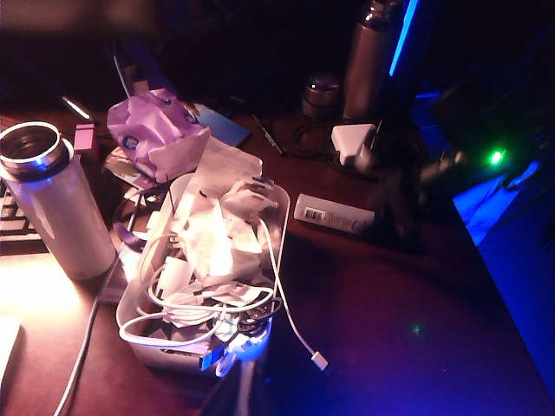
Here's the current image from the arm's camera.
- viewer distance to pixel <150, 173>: 0.573 meters
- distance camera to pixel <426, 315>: 0.498 meters
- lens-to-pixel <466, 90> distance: 0.409 meters
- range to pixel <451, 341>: 0.478 meters
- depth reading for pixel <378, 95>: 0.706 meters
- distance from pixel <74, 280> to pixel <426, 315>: 0.443 meters
